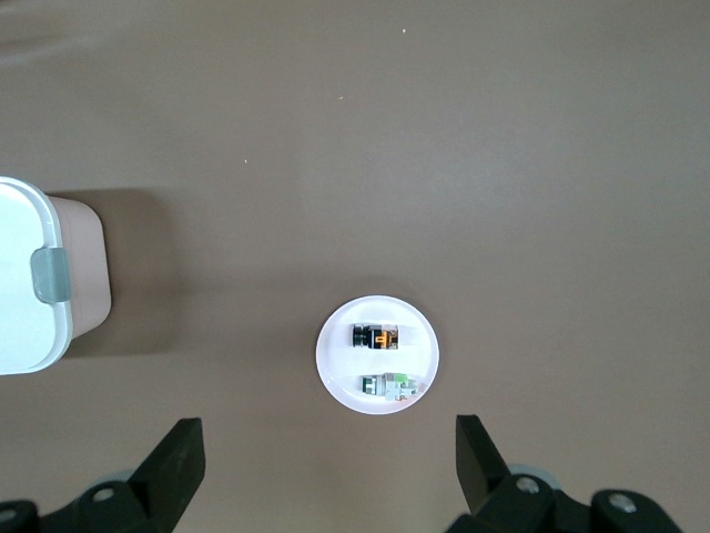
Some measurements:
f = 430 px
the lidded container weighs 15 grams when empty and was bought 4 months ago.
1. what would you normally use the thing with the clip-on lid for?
storing things
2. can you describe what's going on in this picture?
a round white dish holding two small cylindrical parts sits on a plain grayish-brown surface. a pale lidded container is partly in view on the left, and two black gripper fingers reach in from the bottom.
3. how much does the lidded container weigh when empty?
15 grams
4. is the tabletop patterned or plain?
it's a plain, smooth surface with a few tiny white specks on it.
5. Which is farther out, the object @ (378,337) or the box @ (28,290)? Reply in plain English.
The object @ (378,337) is further away.
